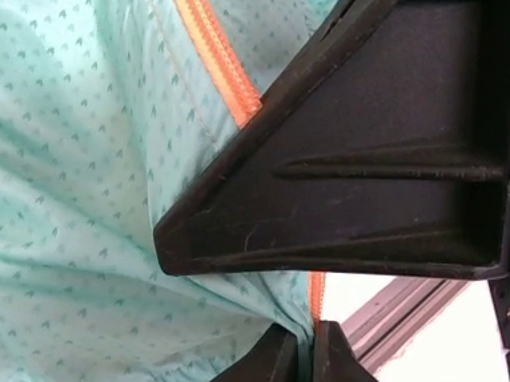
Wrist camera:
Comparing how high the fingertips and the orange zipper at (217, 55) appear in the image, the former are lower.
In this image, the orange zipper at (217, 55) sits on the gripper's left.
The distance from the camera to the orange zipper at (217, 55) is 5 in.
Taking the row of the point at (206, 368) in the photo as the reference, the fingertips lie above it.
